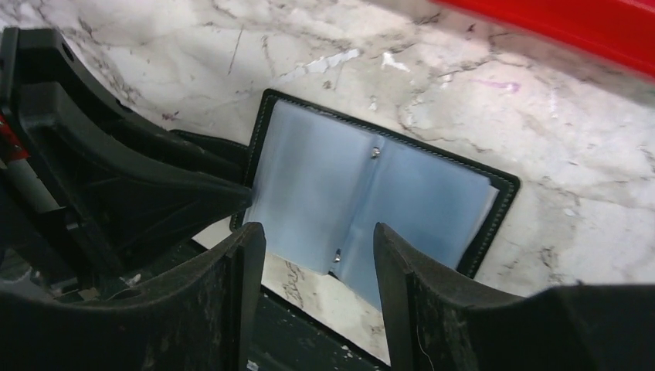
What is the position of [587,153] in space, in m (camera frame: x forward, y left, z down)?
(0.178, -0.139, -0.018)

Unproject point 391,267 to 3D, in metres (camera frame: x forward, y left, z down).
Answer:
(0.103, -0.019, 0.025)

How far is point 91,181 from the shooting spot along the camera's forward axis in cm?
13.2

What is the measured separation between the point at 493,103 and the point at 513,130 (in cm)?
1.8

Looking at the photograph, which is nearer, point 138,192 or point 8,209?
point 8,209

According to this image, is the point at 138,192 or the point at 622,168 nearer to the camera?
the point at 138,192

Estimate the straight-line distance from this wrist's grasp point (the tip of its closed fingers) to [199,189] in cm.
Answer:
7.1

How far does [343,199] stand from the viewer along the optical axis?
20.4cm

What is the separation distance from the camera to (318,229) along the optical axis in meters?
0.213

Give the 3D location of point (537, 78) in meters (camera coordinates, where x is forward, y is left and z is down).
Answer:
(0.176, -0.111, -0.058)

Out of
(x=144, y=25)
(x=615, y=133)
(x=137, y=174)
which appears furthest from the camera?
(x=144, y=25)

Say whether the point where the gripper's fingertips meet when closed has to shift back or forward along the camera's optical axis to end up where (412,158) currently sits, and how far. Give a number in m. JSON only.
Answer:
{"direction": "forward", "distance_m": 0.034}

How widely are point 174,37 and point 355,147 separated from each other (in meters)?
0.143

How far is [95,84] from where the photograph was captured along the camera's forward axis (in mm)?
153

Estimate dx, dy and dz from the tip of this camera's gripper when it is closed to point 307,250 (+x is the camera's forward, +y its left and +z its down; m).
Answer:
(0.069, 0.009, 0.023)

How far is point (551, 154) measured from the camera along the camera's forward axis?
182mm

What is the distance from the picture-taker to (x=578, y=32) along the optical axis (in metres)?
0.144

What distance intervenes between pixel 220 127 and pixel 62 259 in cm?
11.9

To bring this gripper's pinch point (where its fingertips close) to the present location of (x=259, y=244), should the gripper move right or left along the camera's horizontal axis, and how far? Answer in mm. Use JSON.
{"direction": "left", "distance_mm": 24}

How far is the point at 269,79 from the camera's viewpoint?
0.211m

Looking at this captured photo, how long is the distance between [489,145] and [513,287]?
0.288 ft

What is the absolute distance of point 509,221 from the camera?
0.195 meters

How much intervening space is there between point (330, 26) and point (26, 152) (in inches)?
6.17

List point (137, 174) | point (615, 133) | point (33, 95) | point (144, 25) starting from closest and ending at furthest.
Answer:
point (33, 95), point (137, 174), point (615, 133), point (144, 25)

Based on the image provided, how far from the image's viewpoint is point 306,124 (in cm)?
20.5
